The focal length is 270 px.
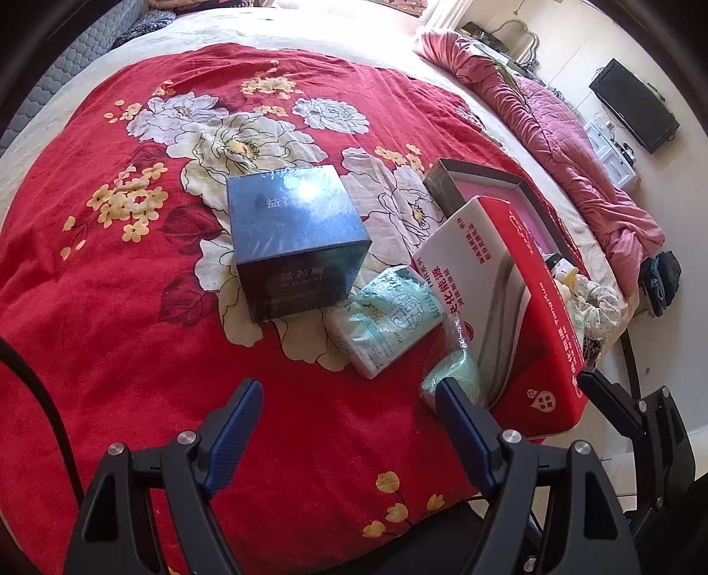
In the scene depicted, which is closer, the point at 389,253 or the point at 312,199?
the point at 312,199

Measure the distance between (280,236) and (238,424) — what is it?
0.092 metres

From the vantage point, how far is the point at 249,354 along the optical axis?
0.169 metres

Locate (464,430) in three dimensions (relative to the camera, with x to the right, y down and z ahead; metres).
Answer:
(0.039, 0.042, 0.082)

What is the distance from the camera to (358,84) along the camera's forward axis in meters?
0.371

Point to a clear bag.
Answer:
[454,371]

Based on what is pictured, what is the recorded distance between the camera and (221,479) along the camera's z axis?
6.5 cm

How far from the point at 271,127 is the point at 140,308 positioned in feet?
0.792

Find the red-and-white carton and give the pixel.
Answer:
[509,310]

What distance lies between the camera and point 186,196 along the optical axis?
18.9cm

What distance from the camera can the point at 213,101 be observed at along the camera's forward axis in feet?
0.827

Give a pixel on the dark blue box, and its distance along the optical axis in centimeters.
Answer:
(297, 243), 13.4 centimeters

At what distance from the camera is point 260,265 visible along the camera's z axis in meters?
0.128

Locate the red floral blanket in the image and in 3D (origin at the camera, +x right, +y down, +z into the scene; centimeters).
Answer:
(133, 310), at (-14.9, 0.0, 14.2)

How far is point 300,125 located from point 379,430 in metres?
0.328

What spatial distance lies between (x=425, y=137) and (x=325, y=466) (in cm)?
43.4

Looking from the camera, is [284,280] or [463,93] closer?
[284,280]

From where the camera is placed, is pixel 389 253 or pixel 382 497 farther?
pixel 389 253

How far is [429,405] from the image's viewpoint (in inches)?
7.02

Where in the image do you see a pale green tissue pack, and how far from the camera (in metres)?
[390, 319], 0.172 metres

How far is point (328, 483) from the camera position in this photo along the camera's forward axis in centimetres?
14.5

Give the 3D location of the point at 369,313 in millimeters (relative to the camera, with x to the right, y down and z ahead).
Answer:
(12, 3, 173)
